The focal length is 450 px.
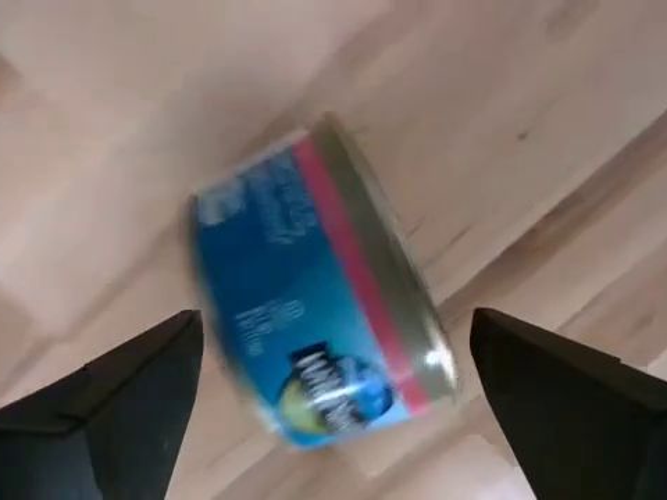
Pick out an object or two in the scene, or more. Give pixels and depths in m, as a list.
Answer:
- blue-and-red paper label [313,300]: 0.095 m

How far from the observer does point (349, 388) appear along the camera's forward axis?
9.8 cm

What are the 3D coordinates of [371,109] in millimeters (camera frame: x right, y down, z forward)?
(13, -50, 161)

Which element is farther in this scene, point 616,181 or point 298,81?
point 616,181

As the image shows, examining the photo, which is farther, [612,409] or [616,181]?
[616,181]

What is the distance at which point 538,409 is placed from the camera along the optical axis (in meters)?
0.084

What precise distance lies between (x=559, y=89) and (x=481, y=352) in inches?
4.60

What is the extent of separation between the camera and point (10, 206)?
0.148 meters

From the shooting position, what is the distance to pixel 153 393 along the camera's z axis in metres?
0.075

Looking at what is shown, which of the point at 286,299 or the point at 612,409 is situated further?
the point at 286,299

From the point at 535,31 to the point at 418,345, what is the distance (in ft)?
0.427

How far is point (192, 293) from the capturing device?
166 mm

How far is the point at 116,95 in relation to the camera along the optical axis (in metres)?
0.146

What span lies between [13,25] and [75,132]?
37 millimetres

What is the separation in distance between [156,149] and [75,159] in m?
0.028

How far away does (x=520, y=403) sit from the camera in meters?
0.089

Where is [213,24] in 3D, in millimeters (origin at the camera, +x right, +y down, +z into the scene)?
(-40, -75, 146)

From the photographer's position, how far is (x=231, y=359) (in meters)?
0.098
